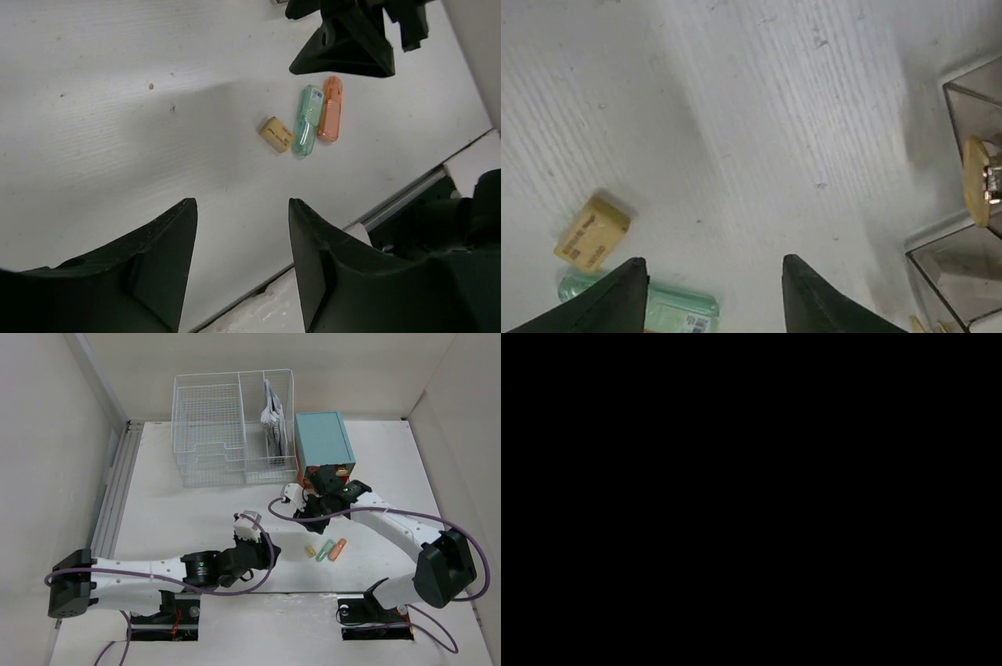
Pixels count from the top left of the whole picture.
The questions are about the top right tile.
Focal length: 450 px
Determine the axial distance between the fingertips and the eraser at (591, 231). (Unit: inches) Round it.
2
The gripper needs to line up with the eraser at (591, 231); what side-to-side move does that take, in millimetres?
left 60
